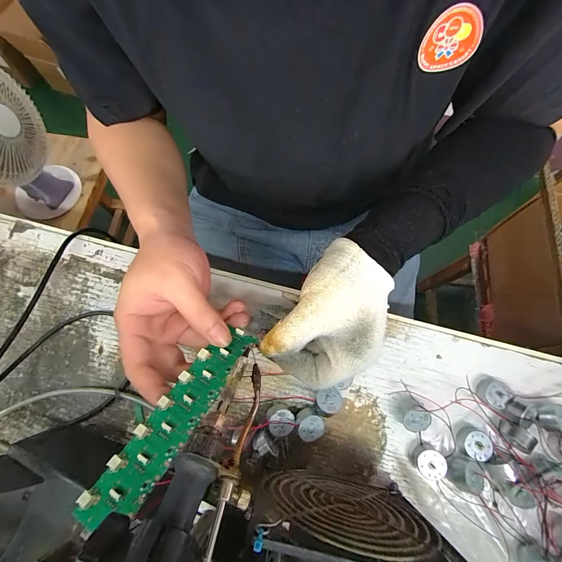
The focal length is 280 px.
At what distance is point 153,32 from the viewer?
0.226 metres

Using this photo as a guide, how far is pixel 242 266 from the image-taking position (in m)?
0.434

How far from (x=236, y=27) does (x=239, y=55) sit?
0.020m

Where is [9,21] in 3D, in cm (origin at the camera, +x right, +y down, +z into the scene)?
(-103.4, -98.4, 107.5)

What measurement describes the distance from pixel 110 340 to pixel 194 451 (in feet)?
0.634

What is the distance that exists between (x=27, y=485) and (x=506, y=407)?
37.1 centimetres

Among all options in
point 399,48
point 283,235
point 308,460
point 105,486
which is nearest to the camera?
point 105,486

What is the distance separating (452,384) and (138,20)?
1.338 feet

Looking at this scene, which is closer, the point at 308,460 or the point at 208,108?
the point at 308,460

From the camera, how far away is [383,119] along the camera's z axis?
0.247 metres

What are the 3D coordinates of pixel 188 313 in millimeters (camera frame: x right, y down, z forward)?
(-68, 24, 207)

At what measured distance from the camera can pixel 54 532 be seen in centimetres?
18.2

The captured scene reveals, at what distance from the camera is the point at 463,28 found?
0.190m

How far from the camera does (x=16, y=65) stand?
3.640ft

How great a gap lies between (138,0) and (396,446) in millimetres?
415

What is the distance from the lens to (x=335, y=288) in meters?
0.194

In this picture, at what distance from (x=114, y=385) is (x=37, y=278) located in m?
0.151

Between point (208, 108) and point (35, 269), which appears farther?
point (35, 269)

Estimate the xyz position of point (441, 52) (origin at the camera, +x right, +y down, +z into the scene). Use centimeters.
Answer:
(11.6, -16.5, 20.5)

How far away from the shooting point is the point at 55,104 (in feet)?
3.844

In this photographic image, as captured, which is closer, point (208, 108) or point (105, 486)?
point (105, 486)

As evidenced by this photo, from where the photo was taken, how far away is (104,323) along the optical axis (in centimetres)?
29.4

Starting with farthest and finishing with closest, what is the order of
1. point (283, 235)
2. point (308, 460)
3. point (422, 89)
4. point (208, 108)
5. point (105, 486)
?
point (283, 235) > point (208, 108) > point (308, 460) > point (422, 89) > point (105, 486)
